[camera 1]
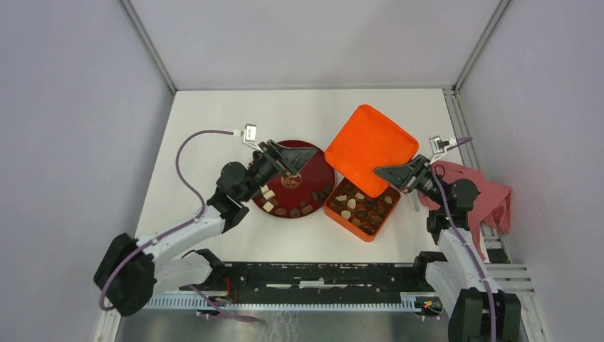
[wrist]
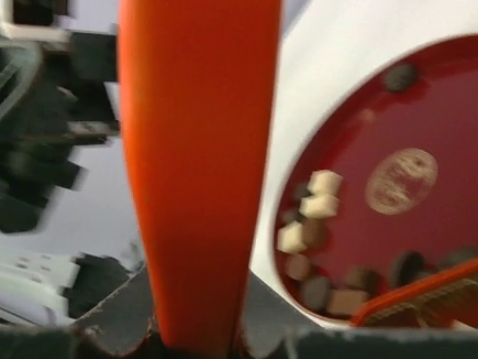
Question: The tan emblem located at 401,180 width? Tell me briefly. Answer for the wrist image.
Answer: Roughly 7.2 centimeters.

